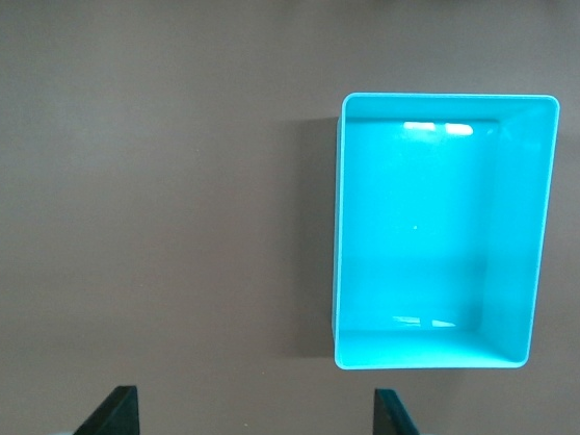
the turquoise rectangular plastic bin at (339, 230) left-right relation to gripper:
right
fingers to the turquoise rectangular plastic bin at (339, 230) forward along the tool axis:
12.0 in
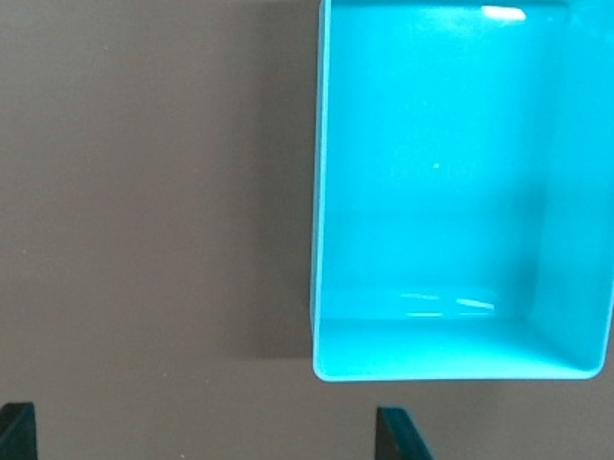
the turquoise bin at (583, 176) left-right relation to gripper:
right
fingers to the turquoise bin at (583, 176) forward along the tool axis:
13.0 in
